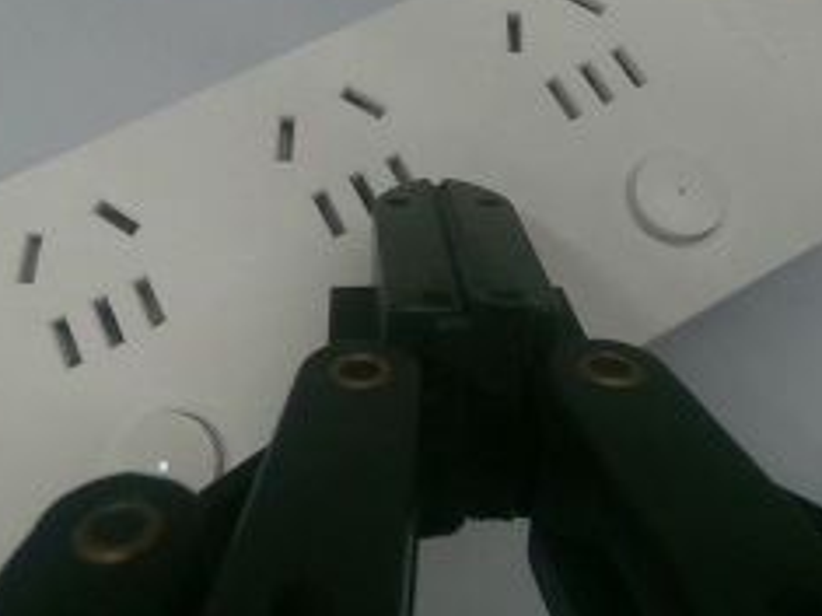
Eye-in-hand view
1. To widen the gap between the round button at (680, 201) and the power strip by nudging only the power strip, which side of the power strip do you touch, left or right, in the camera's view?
right
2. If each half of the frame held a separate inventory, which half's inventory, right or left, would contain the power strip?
left
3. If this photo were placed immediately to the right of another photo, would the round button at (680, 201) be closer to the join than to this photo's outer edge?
no
